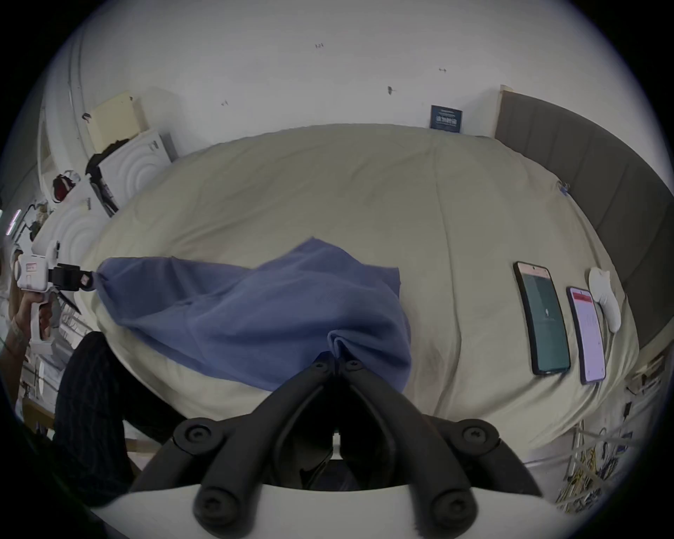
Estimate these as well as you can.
Query: What's the distance to the point at <250, 238> from the camera position?
Result: 292 mm
Query: is the point at <387, 119> further away than 300 mm from cam
Result: Yes
Query: As seen in the photo, which lies farther from the camera: the point at <324, 148> or the point at <461, 261>?
Result: The point at <324, 148>
Query: If I'm looking through this camera, how far away is the point at <467, 266>?
Result: 224 mm
